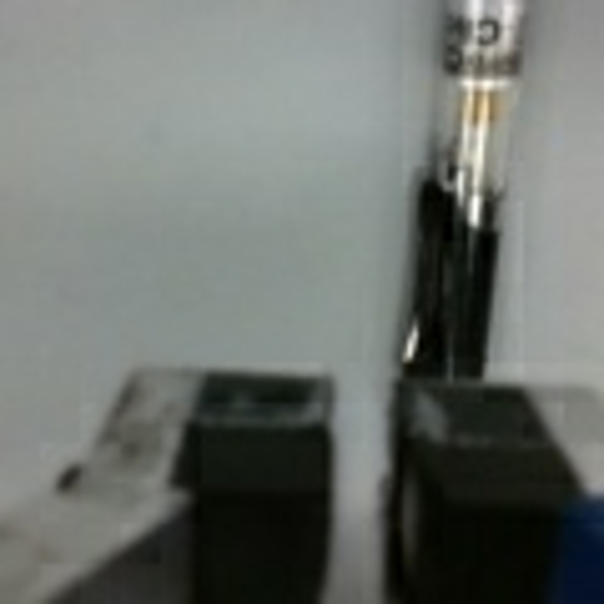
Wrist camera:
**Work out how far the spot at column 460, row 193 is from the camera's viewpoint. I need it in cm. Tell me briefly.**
About 13.0 cm.

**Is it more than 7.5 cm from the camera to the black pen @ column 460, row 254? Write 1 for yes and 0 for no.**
1

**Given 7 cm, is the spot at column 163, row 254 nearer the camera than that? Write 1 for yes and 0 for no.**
0

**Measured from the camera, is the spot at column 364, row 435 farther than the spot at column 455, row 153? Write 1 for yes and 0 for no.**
1

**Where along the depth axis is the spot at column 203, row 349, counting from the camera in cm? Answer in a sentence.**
It's about 15.9 cm away.

